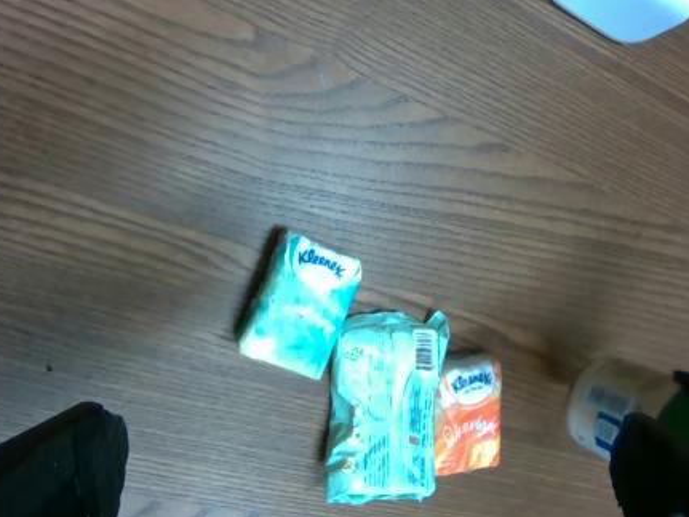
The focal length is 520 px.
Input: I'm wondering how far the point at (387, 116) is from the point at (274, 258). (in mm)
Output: 117 millimetres
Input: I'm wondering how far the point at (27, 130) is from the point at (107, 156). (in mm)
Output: 39 millimetres
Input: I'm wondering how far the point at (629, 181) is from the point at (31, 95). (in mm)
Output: 404 millimetres
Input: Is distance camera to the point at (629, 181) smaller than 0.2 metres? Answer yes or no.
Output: no
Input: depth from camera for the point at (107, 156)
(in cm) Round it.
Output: 28 centimetres
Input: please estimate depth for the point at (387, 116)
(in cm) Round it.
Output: 33 centimetres
